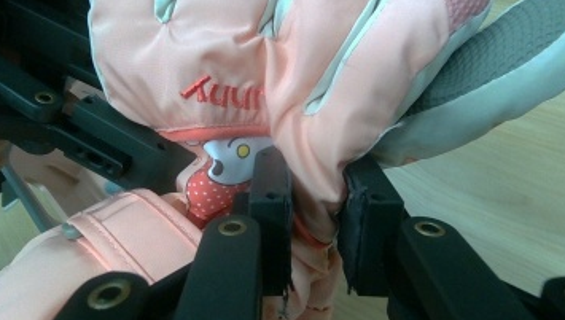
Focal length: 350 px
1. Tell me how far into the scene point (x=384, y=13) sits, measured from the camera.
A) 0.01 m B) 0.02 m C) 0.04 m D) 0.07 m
D
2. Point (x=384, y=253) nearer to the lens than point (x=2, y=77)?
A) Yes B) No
A
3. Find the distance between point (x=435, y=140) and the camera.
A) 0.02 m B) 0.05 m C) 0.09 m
C
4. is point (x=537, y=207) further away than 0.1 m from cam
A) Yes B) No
A
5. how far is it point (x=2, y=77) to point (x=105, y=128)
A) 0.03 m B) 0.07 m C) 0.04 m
C
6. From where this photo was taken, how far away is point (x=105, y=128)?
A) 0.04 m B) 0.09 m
B
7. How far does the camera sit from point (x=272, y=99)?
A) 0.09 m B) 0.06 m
A
